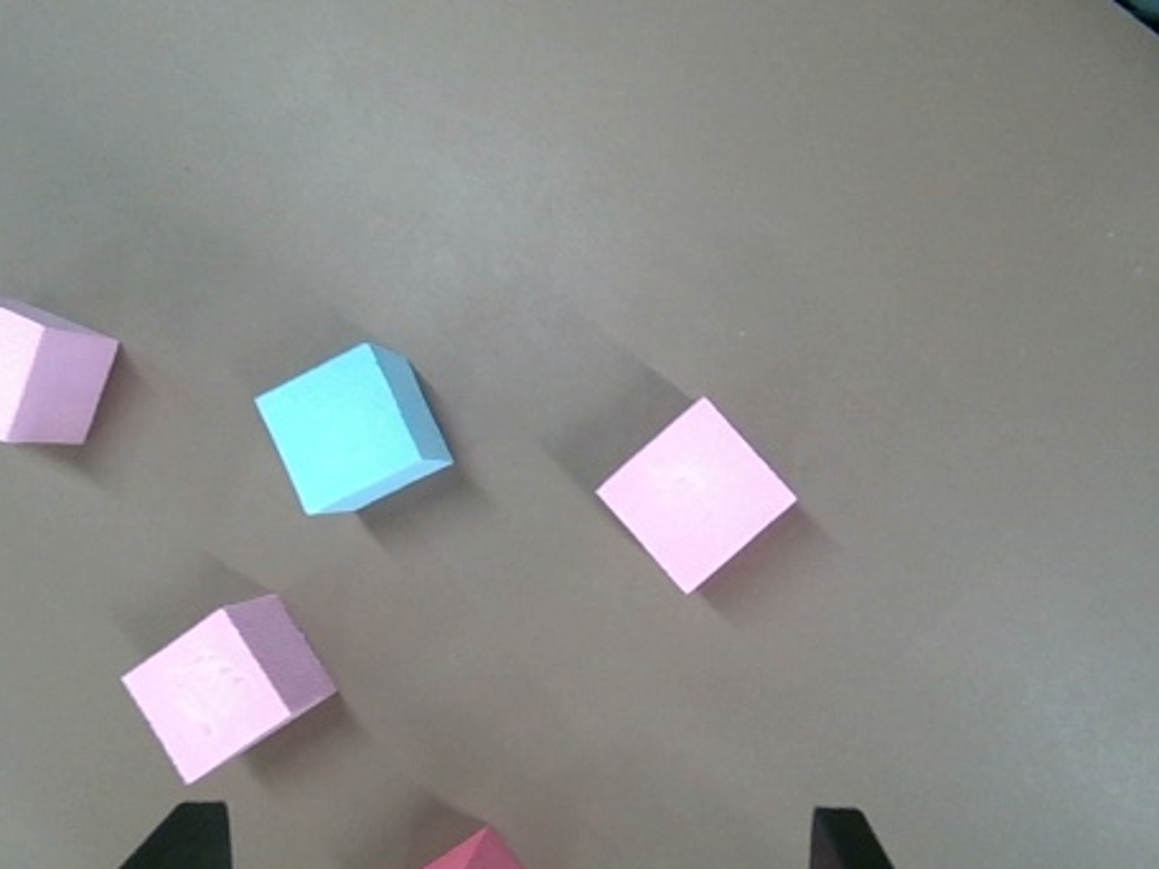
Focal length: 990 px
Nudging the blue block at pixel (352, 423) so it sits nearer the image's vertical centre line means moving it which way, left or right?
Right.
If a curtain were drawn across the photo starting from the left edge, would the blue block at pixel (352, 423) be hidden before the centre is?
Yes.
